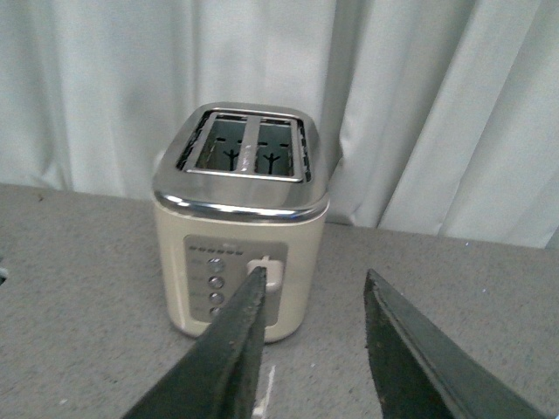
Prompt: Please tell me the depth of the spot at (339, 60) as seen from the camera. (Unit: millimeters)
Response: 454 millimeters.

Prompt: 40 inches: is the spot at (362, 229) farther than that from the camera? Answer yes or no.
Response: No.

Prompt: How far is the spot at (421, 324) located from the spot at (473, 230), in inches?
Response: 22.4 inches.

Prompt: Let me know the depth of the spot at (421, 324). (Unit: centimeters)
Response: 7.5 centimeters.

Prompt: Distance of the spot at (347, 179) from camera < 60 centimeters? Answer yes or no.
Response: Yes.

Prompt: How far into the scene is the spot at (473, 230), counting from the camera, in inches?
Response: 22.3 inches.

